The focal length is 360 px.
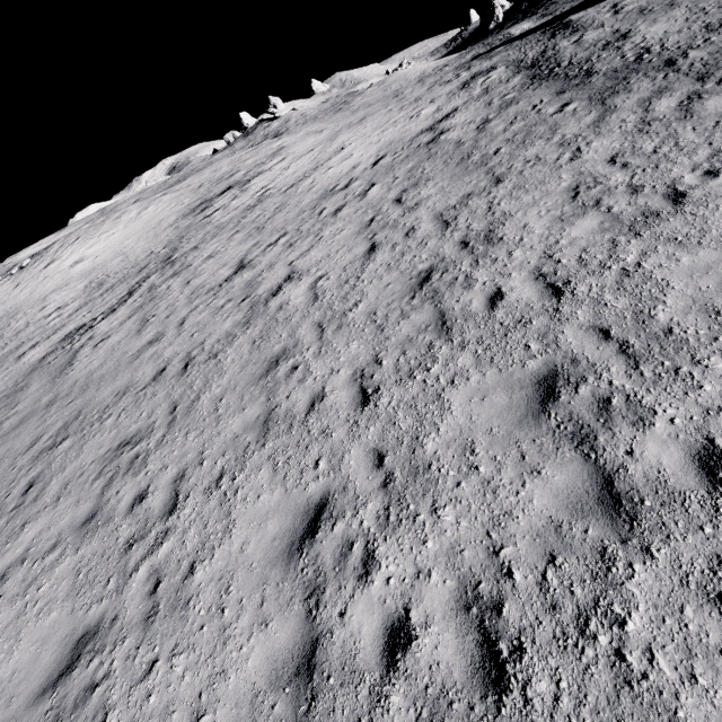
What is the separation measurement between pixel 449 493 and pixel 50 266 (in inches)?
1105

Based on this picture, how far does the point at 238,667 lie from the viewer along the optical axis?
4.57m

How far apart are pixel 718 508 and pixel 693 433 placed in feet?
2.97

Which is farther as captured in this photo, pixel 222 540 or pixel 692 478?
pixel 222 540

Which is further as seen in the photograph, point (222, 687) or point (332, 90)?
point (332, 90)

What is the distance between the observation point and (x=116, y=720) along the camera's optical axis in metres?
4.68

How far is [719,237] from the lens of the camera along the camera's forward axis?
20.3 feet

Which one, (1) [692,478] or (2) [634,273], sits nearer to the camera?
(1) [692,478]

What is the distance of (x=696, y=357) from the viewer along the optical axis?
4.99 meters

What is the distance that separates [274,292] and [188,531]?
6953mm

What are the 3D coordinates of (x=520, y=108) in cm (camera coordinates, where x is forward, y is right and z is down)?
(1340, 592, -936)

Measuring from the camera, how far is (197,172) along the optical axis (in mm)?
33281

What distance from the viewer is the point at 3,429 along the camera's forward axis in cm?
1178

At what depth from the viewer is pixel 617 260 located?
671 cm

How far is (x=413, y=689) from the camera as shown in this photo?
3809 millimetres

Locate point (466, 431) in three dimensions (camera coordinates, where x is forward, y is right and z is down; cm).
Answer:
(556, 162, 109)

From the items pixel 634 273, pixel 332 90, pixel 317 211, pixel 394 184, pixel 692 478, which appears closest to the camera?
pixel 692 478

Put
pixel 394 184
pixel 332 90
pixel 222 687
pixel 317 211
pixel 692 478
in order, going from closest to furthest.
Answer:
pixel 692 478, pixel 222 687, pixel 394 184, pixel 317 211, pixel 332 90

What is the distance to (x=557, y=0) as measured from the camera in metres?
39.0

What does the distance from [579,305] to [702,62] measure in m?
10.6

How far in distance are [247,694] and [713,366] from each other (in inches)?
286

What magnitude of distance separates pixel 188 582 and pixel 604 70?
19.2m

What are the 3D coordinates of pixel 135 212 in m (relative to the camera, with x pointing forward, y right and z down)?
(24.84, -15.49, -10.21)
